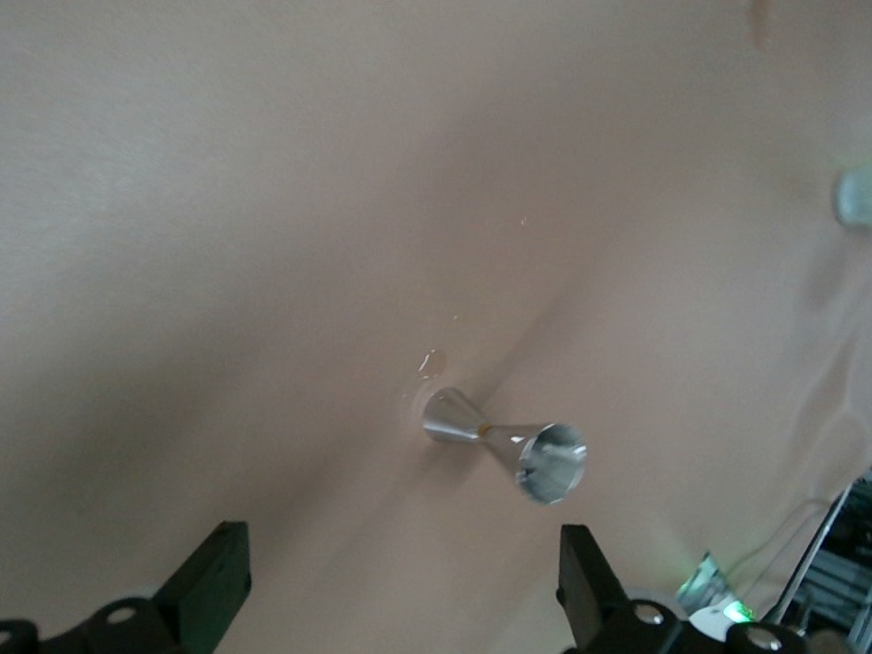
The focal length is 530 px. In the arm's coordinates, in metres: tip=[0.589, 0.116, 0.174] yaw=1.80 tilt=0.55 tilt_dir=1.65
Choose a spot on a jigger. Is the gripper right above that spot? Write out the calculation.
Jigger: at (504, 442)
Spot straight below the gripper: (268, 397)
Error right in the picture ≈ 0.124 m
Error up in the picture ≈ -0.032 m
Picture right, in the arm's axes = (cos(yaw), sin(yaw)) = (cos(1.80), sin(1.80)) = (-0.227, 0.974)
Picture up, in the arm's axes = (-sin(yaw), cos(yaw)) = (-0.974, -0.227)
Move = error right × picture right + error up × picture up = 0.124 × (-0.227, 0.974) + (-0.032) × (-0.974, -0.227) = (0.003, 0.128) m
New position = tip + move = (0.589, 0.116) + (0.003, 0.128) = (0.592, 0.244) m
Distance to move = √(0.003² + 0.128²) = 0.128 m
Lined up (within 0.02 m)? 0.128 ≥ 0.02, so no
